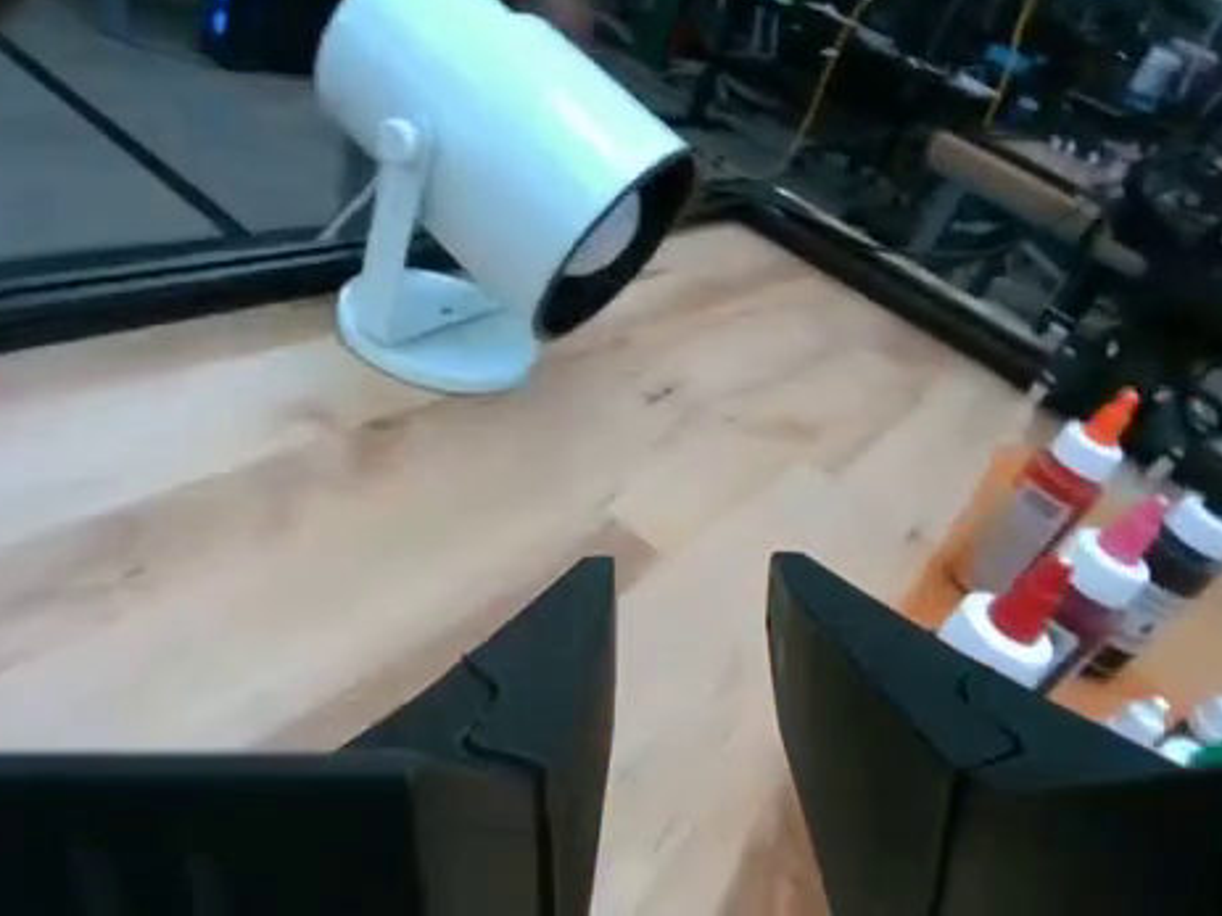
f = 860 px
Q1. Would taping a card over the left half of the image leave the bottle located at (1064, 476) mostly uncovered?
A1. yes

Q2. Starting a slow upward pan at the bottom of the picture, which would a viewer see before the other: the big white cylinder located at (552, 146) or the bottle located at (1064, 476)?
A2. the bottle

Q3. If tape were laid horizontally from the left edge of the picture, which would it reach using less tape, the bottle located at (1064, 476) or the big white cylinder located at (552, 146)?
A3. the big white cylinder

